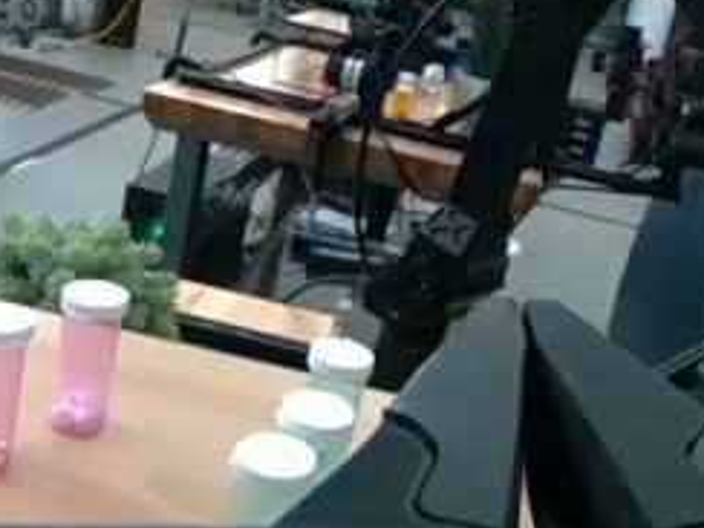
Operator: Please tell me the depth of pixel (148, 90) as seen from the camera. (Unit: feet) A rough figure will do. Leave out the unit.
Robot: 6
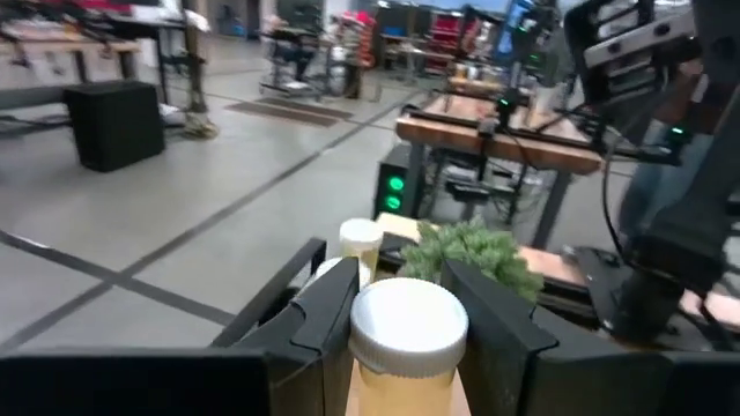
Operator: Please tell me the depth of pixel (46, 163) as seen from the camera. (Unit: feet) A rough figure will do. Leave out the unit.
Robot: 8
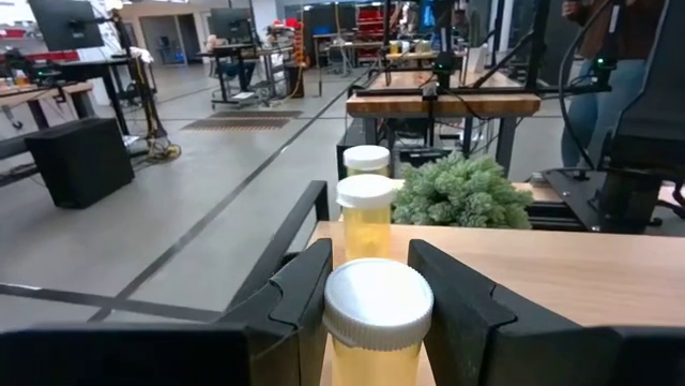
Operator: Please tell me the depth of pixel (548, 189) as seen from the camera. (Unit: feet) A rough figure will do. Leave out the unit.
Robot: 2
